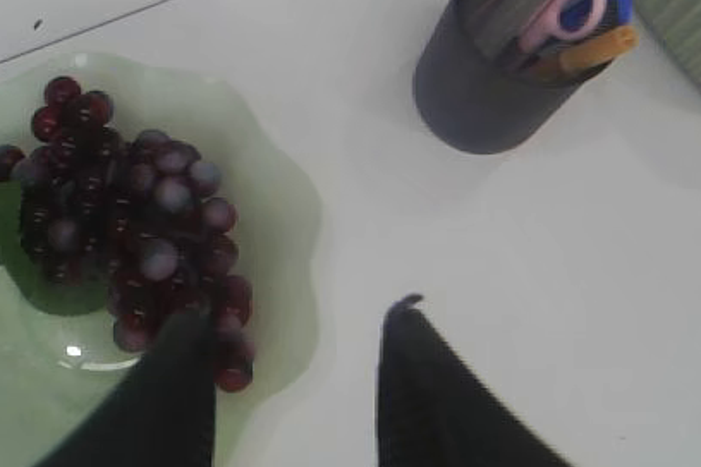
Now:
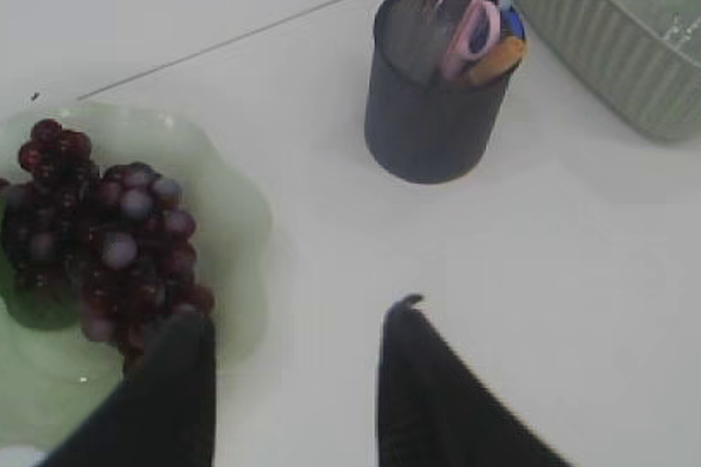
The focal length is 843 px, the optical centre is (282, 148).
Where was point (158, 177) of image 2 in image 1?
[196, 159]
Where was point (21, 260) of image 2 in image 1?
[38, 244]
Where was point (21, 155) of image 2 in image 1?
[35, 123]
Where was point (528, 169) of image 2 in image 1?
[593, 140]
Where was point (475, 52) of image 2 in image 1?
[567, 30]
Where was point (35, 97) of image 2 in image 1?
[37, 25]
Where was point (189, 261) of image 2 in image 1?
[231, 261]
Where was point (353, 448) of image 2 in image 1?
hidden
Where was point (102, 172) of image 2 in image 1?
[127, 144]
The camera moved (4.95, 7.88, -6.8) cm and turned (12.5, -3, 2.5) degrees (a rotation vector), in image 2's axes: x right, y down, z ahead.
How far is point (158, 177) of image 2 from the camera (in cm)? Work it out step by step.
Same point in image 1: (196, 159)
Lens distortion: small
Without the rotation = (196, 159) rotated by (-12.5, 3, -2.5) degrees = (243, 349)
Disparity in y = 349 − 177 = 172 px
Pixels from centre = 349 − 148 = 201 px
Depth = (focal length × move down − pixels from centre × move ahead) ÷ disparity = (843 × 7.88 − 201 × (-6.8)) ÷ 172 = (6642.84 − (-1366.8)) ÷ 172 = 8009.64 ÷ 172 = 46.6 cm
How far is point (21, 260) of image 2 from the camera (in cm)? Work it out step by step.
Same point in image 1: (38, 244)
Lens distortion: small
Without the rotation = (38, 244) rotated by (-12.5, 3, -2.5) degrees = (83, 446)
Disparity in y = 446 − 260 = 186 px
Pixels from centre = 446 − 148 = 298 px
Depth = (focal length × move down − pixels from centre × move ahead) ÷ disparity = (843 × 7.88 − 298 × (-6.8)) ÷ 186 = (6642.84 − (-2026.4)) ÷ 186 = 8669.24 ÷ 186 = 46.6 cm
